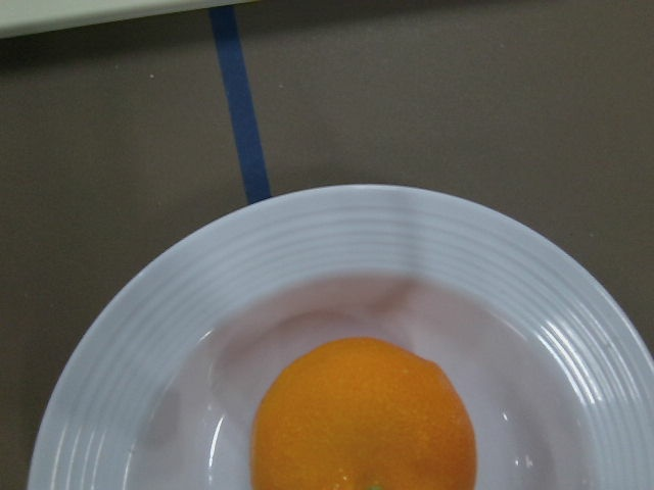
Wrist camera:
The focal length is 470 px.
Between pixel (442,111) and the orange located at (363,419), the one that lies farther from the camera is pixel (442,111).
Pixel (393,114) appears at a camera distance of 0.199 m.
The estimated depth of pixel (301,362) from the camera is 0.166 m.
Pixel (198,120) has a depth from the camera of 0.195 m.
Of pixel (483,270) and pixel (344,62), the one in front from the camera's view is pixel (483,270).
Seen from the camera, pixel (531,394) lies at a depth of 0.173 m.
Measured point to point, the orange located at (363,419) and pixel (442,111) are 0.129 m apart.
